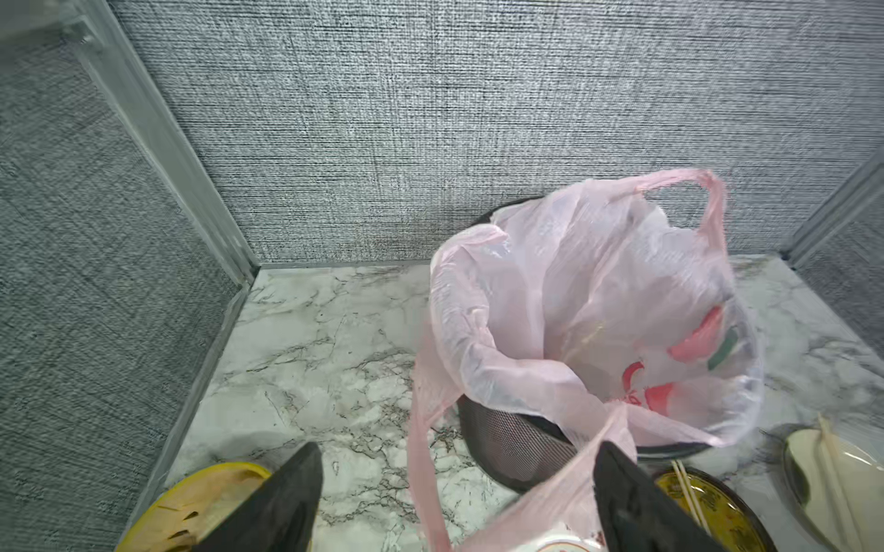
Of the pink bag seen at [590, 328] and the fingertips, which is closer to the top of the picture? The pink bag seen at [590, 328].
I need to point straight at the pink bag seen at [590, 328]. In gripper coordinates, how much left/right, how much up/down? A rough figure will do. Right by 16 centimeters / down by 12 centimeters.
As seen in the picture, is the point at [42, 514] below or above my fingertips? Below.
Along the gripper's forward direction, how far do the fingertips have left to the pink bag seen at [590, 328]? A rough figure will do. Approx. 24 centimeters.
